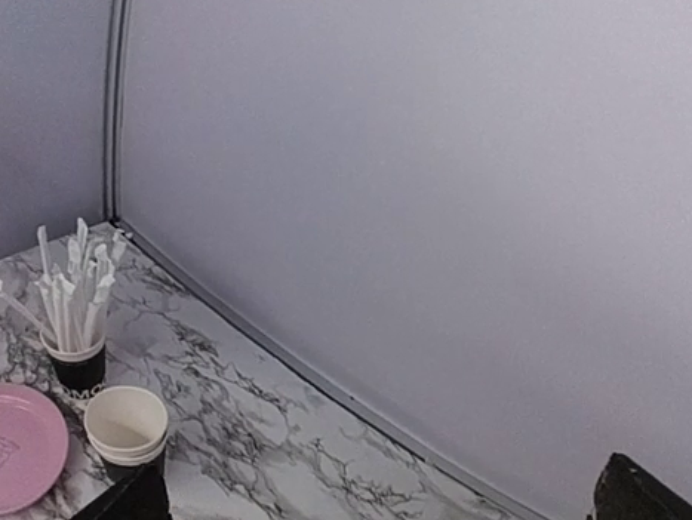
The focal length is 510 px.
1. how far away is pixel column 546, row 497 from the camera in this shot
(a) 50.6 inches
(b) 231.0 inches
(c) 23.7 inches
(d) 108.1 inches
(c) 23.7 inches
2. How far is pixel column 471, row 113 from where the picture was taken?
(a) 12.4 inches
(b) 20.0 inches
(b) 20.0 inches
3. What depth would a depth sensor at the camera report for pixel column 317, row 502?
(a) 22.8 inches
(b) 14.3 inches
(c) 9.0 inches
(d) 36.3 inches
(a) 22.8 inches
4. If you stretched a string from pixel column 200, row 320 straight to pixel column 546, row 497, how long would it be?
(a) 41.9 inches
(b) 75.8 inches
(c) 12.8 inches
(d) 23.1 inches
(d) 23.1 inches
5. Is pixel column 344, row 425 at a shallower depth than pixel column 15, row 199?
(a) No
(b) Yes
(b) Yes
